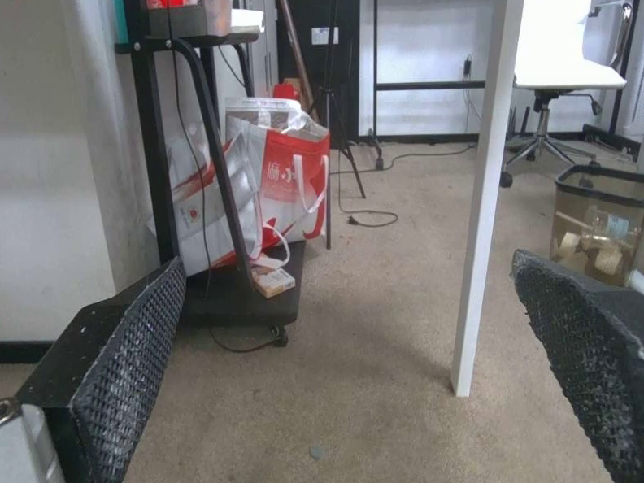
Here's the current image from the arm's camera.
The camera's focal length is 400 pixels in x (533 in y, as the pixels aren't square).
Could you estimate how far the point at 54,208 is from the camera? I need it in millimeters. ~851 mm
How far away from the viewer does the point at 105,183 sit? I need it in millimeters. ~872 mm
What's the distance to the point at 506,288 from the camera position? I need it in millimeters. ~1317 mm
